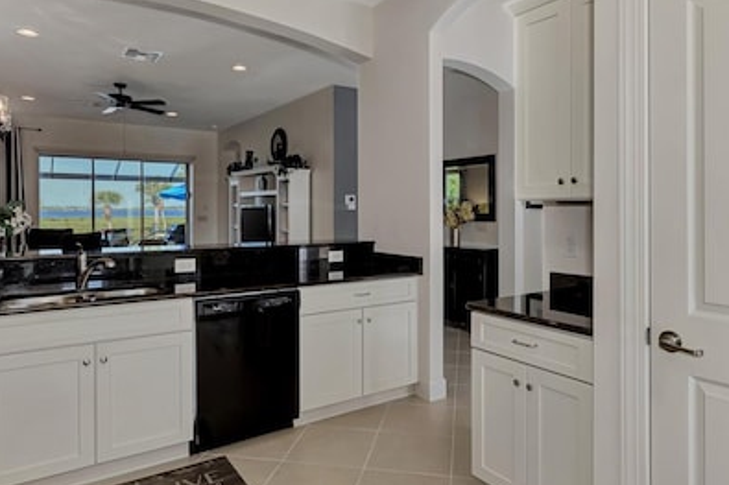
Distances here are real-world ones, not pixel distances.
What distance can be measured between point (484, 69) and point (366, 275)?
222 centimetres

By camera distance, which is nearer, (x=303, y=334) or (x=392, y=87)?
(x=303, y=334)

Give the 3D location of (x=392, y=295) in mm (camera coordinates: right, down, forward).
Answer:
(202, 366, 3637)

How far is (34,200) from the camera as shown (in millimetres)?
8846

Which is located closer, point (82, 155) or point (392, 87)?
point (392, 87)

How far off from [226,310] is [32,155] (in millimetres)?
7747

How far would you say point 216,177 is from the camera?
10.2m

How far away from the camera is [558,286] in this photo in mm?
2592

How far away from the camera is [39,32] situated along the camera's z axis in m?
4.59

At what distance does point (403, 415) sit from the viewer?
3.49 meters

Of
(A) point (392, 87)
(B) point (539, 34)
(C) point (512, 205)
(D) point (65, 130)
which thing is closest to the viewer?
(B) point (539, 34)

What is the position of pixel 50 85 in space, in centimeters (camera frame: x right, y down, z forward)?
(-402, -203, 657)

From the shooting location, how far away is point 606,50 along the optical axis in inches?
68.1

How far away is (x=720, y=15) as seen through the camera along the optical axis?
1441 millimetres

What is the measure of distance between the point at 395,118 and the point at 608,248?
2396mm

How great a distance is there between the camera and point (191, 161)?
1006cm

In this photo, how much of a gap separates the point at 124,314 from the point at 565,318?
2105 mm

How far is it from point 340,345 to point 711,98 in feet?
8.32

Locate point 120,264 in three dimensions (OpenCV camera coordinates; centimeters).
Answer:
(-147, 12, 317)

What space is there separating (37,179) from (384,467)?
857 centimetres

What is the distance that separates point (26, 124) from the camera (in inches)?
340

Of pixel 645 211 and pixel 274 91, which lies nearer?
pixel 645 211

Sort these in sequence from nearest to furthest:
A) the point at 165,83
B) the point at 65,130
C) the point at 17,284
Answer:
1. the point at 17,284
2. the point at 165,83
3. the point at 65,130
